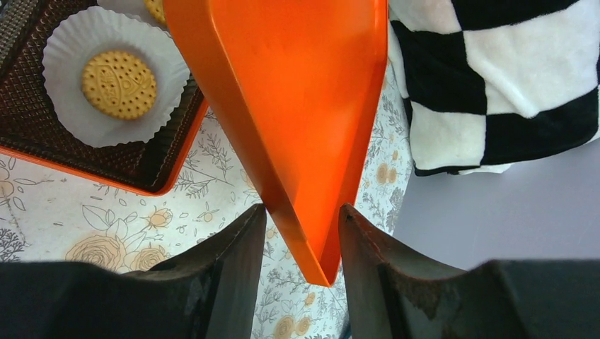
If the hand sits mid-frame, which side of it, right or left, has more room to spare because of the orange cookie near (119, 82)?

right

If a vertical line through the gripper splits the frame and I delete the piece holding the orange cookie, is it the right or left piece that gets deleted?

left

